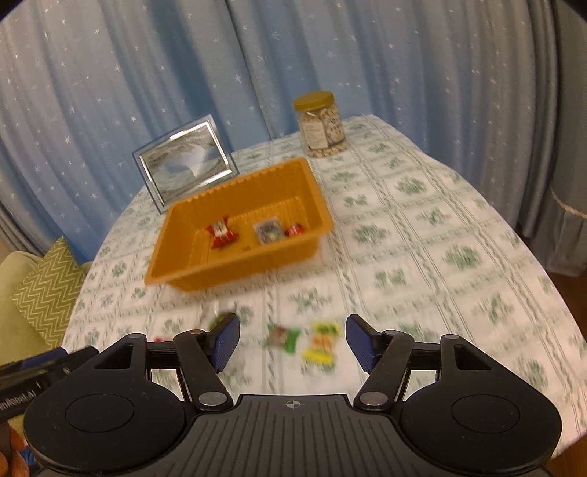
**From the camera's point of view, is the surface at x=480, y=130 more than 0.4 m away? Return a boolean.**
true

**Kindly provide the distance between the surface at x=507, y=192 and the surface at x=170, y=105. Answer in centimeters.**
145.7 cm

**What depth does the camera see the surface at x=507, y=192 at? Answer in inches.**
39.0 in

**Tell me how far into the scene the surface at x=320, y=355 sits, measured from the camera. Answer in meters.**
0.267 m

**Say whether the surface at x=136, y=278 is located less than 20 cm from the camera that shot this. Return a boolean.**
false

